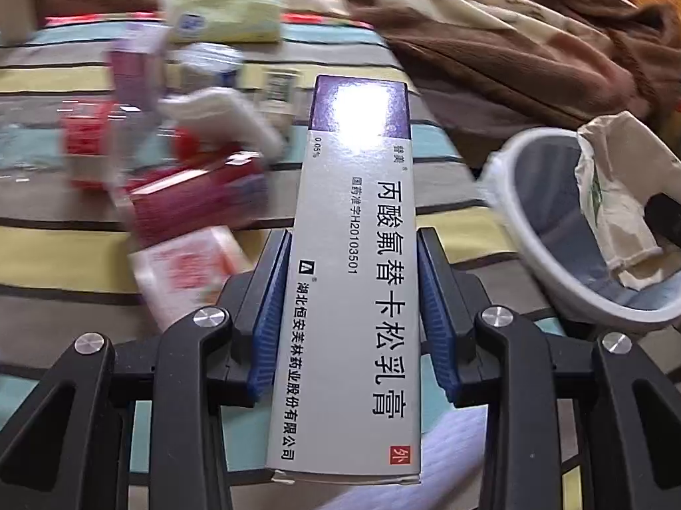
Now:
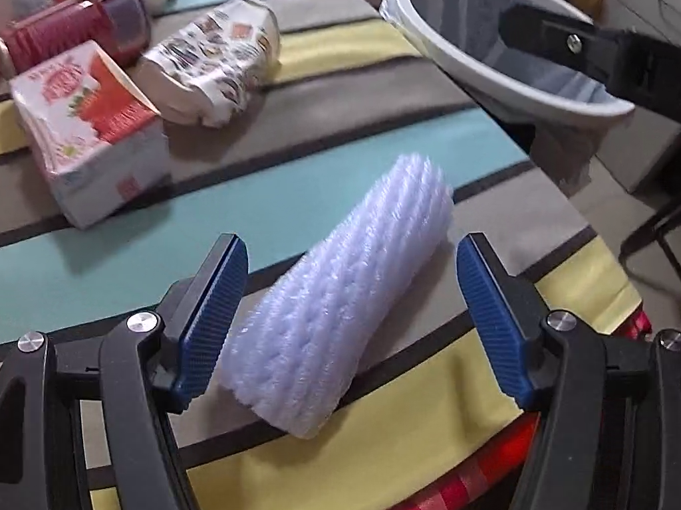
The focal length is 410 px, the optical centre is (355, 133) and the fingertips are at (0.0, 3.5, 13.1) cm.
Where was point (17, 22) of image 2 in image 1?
[141, 187]
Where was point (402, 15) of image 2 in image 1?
[500, 192]
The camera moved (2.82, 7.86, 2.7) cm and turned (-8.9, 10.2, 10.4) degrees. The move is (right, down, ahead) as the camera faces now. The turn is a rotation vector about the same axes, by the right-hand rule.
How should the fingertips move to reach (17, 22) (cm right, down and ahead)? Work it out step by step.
Match in image 1: (141, 187)
Lens distortion: too large to triangulate
Estimated depth ≈ 15.0 cm
Right of the camera ≈ -17.3 cm
Down from the camera ≈ -5.7 cm
From the fingertips = (right, down, depth) - fingertips = (-17.3, -5.7, 15.0) - (0.0, 3.5, 13.1) = (-17.3, -9.2, 1.9) cm
Would the fingertips close on that exact spot? no
